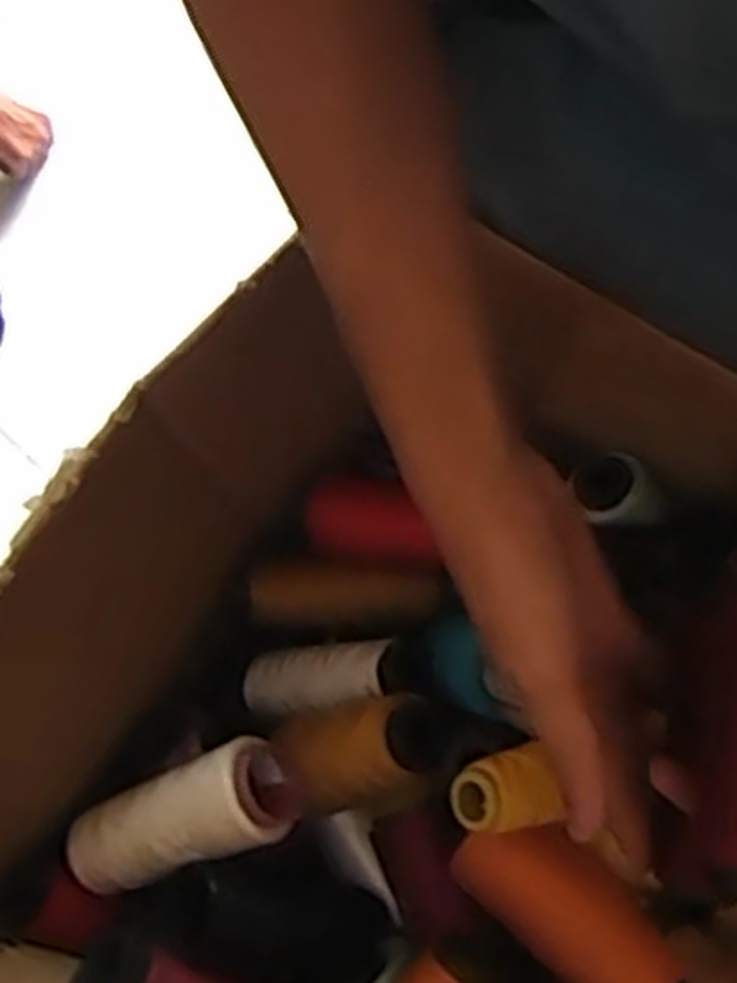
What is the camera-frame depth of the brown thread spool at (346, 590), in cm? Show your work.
Edges: (248, 594), (443, 594)
Real size across the view ≈ 9.9 cm
Size in pixels = 443 - 248 = 195 px
Focal length ≈ 1160 px
Depth = focal length · real size / size in pixels = 1160 · 9.9 / 195 = 58.9 cm
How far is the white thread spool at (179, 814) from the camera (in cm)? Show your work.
Edges: (71, 873), (281, 775)
Real size across the view ≈ 10.8 cm
Size in pixels = √((281 - 71)² + (873 - 775)²) = 232 px
Depth = focal length · real size / size in pixels = 1160 · 10.8 / 232 = 54.0 cm
